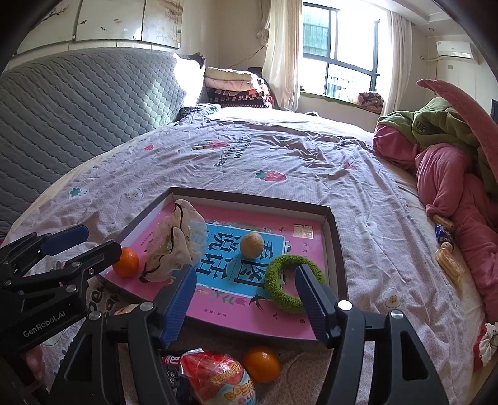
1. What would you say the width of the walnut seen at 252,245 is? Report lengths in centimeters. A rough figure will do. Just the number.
3
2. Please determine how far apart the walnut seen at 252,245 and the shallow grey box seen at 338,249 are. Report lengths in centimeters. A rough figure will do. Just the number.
11
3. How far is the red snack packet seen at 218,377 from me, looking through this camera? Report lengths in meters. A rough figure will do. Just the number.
0.10
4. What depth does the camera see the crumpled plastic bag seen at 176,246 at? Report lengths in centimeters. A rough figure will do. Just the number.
20
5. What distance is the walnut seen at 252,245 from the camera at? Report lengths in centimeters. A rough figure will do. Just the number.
23
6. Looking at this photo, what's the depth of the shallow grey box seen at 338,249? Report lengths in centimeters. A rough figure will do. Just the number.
23
